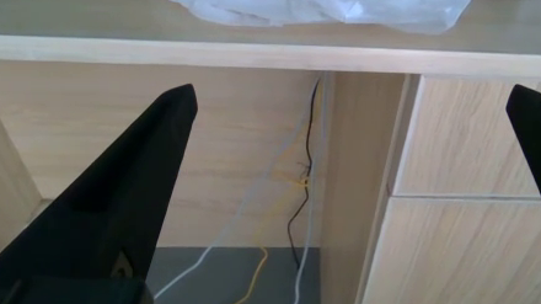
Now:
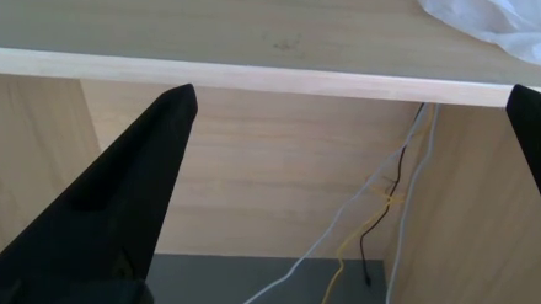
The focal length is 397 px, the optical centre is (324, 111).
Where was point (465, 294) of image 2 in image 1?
[335, 277]
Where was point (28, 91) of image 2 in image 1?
out of view
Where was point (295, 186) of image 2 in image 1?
[208, 174]
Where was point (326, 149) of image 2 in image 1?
[230, 136]
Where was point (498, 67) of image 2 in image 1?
[157, 24]
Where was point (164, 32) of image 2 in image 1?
out of view
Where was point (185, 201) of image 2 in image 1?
hidden
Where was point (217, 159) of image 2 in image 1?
hidden
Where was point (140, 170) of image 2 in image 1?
on the gripper
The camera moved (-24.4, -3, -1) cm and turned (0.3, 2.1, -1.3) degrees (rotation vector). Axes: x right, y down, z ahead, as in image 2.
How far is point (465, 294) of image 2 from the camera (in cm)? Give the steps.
In image 1: (335, 277)
Lens distortion: small
With the camera's turn undone = (335, 277) rotated by (-0.3, -2.1, 1.3) degrees = (317, 279)
Disparity in x = 317 − 465 = -148 px
Pixels from centre = 317 − 324 = -7 px
Depth = (focal length × move right − pixels from centre × move ahead) ÷ disparity = (397 × (-24.4) − (-7) × (-1)) ÷ (-148) = (-9686.8 − 7) ÷ (-148) = -9693.8 ÷ (-148) = 65.5 cm
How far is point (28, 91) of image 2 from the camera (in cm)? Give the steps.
In image 1: out of view, so can't triangulate
Depth by eye ≈ 61.1 cm
